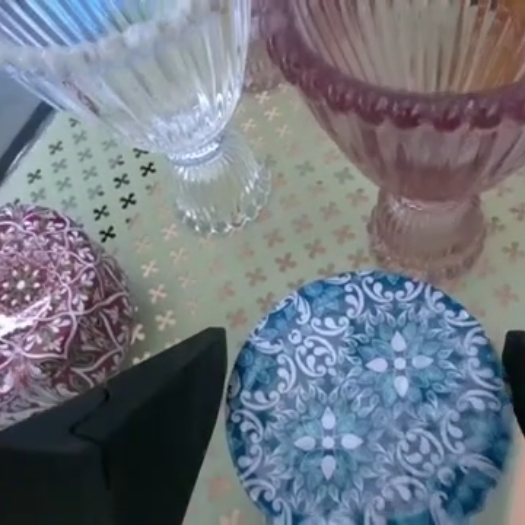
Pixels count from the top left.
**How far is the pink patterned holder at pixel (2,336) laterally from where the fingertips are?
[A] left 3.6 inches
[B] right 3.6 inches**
A

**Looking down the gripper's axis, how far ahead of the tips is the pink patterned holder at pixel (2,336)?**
0.3 inches

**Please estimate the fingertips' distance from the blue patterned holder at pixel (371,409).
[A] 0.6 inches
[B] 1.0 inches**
A

